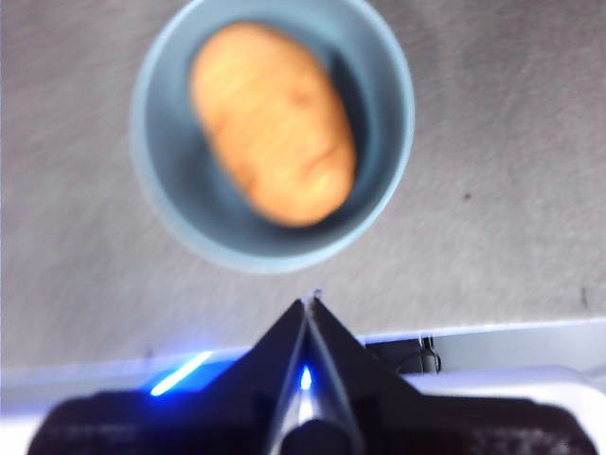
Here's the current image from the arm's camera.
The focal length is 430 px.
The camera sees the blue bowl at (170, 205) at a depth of 19.4cm.
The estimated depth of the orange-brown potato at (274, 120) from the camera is 17.3cm.
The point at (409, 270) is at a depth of 23.5cm.
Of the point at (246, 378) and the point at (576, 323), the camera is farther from the point at (576, 323).
